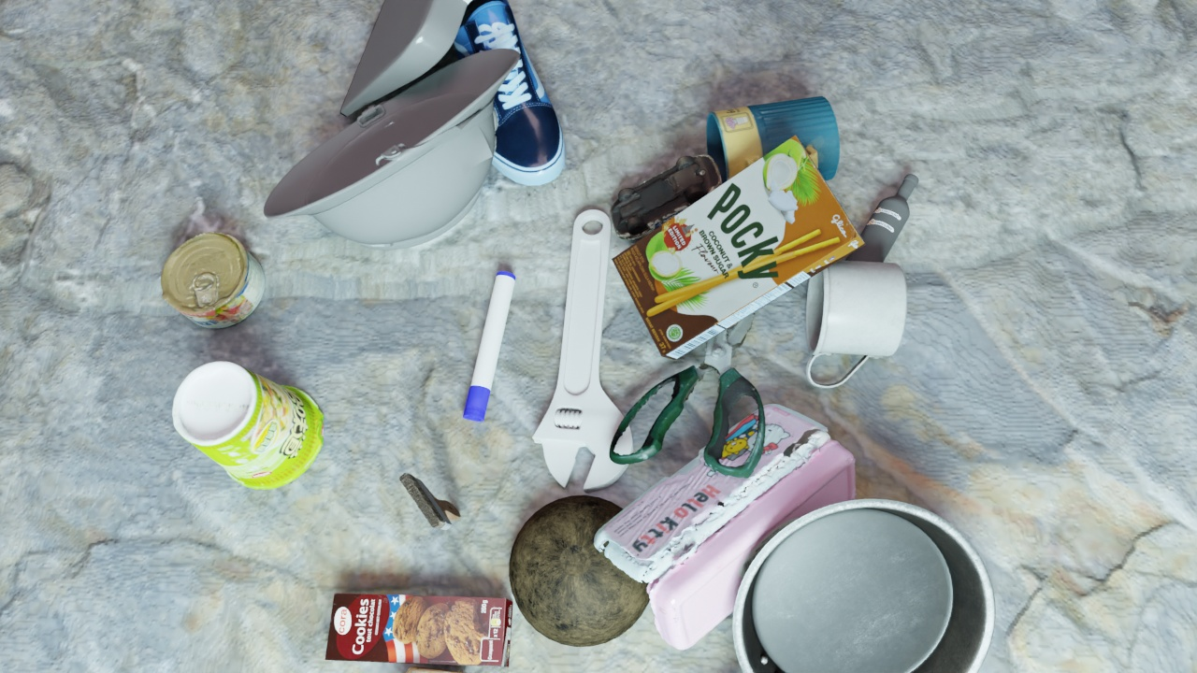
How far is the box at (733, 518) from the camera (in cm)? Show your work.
Endpoints: (654, 624), (853, 457)
Physical span: about 20.5 cm
Span in pixels = sqrt((853 - 654)^2 + (624 - 457)^2) = 260 px
Focal length: about 860 px
Distance from the camera = focal length * physical span / span in pixels = 860 * 20.5 / 260 = 67.8 cm
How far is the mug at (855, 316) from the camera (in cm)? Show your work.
Endpoints: (842, 261), (841, 385)
Physical span: about 10.7 cm
Span in pixels = sqrt((842 - 841)^2 + (385 - 261)^2) = 124 px
Distance from the camera = focal length * physical span / span in pixels = 860 * 10.7 / 124 = 74.2 cm
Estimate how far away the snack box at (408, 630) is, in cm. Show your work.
Endpoints: (328, 625), (509, 632)
Physical span: about 14.6 cm
Span in pixels = sqrt((509 - 328)^2 + (632 - 625)^2) = 181 px
Distance from the camera = focal length * physical span / span in pixels = 860 * 14.6 / 181 = 69.4 cm
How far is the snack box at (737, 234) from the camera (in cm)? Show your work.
Endpoints: (636, 309), (829, 190)
Physical span: about 19.1 cm
Span in pixels = sqrt((829 - 636)^2 + (309 - 190)^2) = 227 px
Distance from the camera = focal length * physical span / span in pixels = 860 * 19.1 / 227 = 72.4 cm
